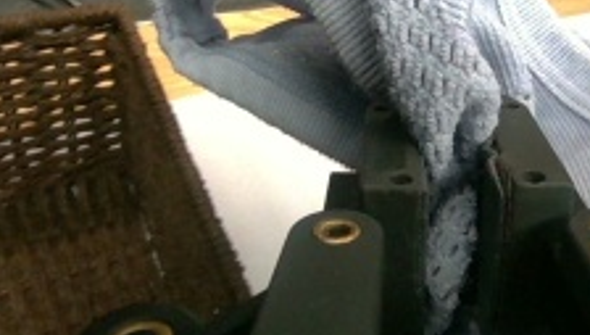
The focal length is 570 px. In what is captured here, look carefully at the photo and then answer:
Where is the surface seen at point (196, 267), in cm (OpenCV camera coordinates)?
(-3.8, 4.0, 24.4)

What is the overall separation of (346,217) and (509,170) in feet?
0.083

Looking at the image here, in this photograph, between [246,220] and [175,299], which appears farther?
[246,220]

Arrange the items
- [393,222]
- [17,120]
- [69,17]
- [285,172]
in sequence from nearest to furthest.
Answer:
[393,222], [69,17], [17,120], [285,172]

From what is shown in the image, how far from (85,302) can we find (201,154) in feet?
0.363

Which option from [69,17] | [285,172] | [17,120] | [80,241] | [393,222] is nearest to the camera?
[393,222]

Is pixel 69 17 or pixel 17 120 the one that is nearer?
pixel 69 17

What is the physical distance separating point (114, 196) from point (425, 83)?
28.0 cm

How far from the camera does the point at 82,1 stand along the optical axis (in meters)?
1.344

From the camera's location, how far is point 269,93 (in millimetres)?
140

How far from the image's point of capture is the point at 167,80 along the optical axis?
434 millimetres

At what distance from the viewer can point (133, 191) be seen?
1.125ft

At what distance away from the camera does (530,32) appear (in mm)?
134

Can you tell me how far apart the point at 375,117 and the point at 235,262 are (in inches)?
4.64

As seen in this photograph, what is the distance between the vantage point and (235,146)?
1.257ft

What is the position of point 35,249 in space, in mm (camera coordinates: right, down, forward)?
(-129, 40, 318)

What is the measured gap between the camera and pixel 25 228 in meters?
0.323

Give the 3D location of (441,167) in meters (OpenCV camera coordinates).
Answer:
(0.024, 0.000, 0.091)

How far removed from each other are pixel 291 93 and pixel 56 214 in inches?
9.18

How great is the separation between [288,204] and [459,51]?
0.279m

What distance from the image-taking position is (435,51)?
3.47 inches

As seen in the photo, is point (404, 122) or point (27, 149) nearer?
point (404, 122)

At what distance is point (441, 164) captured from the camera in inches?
3.57
